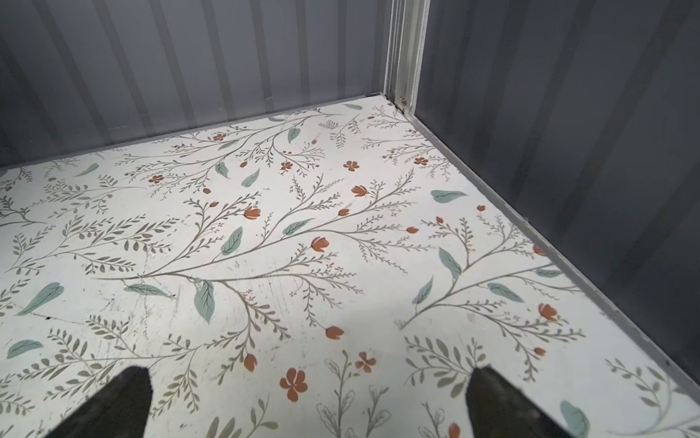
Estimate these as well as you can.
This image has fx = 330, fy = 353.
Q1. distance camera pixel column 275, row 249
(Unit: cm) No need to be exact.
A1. 27cm

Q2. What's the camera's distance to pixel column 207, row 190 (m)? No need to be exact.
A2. 0.32m

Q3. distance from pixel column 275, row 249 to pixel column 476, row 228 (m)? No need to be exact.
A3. 0.17m

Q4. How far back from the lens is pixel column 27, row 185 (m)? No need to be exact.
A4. 0.32m

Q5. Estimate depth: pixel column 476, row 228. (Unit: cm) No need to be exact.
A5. 29cm

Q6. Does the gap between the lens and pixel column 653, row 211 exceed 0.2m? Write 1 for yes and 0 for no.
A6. 1

